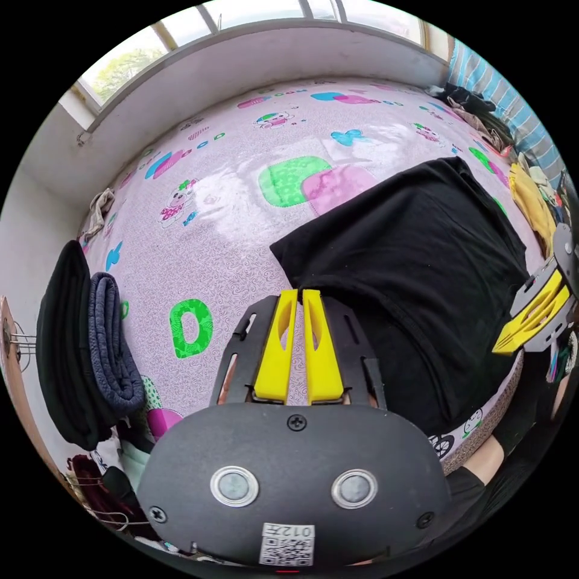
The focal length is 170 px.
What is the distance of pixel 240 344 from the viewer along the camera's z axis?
0.080 metres

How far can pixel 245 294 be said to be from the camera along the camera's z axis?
0.206 meters

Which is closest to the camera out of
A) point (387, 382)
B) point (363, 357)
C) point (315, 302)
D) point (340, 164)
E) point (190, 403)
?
point (363, 357)

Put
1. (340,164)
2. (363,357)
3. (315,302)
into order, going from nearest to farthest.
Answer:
1. (363,357)
2. (315,302)
3. (340,164)

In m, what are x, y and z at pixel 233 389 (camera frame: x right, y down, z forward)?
(-0.024, 0.040, 0.061)

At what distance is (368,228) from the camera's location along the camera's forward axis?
0.186 m

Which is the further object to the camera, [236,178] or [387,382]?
[236,178]

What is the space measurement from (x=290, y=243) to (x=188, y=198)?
263 millimetres

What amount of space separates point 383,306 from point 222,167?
39.1 centimetres

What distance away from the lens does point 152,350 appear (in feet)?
0.703

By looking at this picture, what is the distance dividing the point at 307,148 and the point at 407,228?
9.48 inches

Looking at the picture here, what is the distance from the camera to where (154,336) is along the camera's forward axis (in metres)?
0.219

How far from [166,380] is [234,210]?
11.35 inches

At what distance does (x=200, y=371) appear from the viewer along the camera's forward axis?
0.193 metres

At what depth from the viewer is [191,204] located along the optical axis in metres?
0.271

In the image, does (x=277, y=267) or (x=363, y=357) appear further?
(x=277, y=267)

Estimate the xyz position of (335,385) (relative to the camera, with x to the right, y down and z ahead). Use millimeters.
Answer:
(19, 38, 63)

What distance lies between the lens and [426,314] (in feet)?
0.519

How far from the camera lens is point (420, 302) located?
0.534ft

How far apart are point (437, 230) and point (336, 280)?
0.174 m

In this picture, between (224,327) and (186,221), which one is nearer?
(224,327)

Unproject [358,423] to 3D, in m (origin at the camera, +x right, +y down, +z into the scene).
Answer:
(0.023, 0.044, 0.044)

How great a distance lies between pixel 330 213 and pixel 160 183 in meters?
0.483
